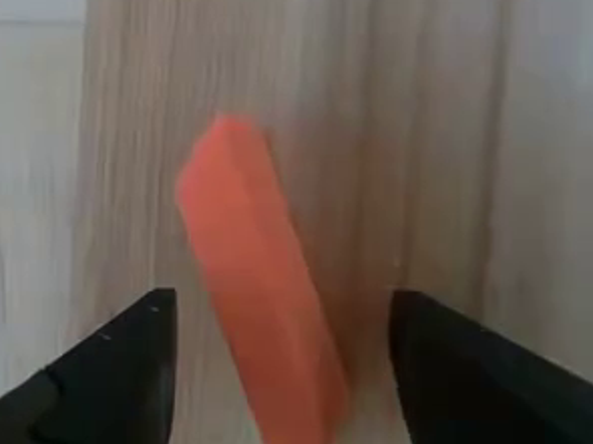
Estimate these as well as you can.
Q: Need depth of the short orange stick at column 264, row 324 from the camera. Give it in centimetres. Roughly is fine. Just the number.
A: 11
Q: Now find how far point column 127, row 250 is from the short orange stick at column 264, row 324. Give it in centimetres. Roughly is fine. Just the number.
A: 3
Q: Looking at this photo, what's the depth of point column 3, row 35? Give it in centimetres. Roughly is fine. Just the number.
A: 13
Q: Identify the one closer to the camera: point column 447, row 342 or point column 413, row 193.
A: point column 447, row 342
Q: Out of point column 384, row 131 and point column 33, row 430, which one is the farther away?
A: point column 384, row 131
